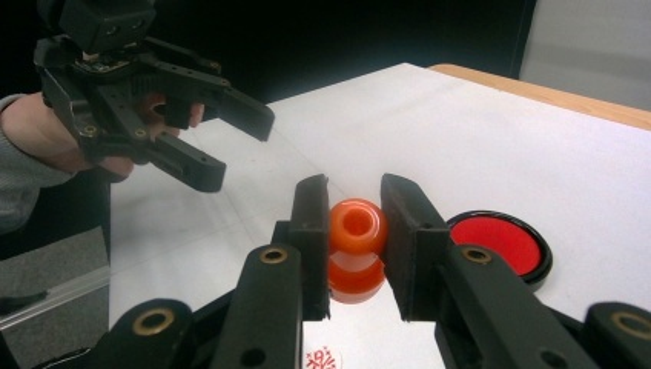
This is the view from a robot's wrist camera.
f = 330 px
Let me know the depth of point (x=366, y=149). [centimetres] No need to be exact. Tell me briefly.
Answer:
Depth: 37 cm.
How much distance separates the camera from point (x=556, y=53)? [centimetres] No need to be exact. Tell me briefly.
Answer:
The camera is 142 cm from point (x=556, y=53).
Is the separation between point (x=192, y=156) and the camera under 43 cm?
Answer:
Yes.
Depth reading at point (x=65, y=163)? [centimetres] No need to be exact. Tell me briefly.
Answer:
That's 24 cm.
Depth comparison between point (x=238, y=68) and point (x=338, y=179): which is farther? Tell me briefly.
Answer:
Point (x=238, y=68), I'd say.
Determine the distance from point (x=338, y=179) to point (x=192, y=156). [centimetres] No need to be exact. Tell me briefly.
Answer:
Around 17 cm.
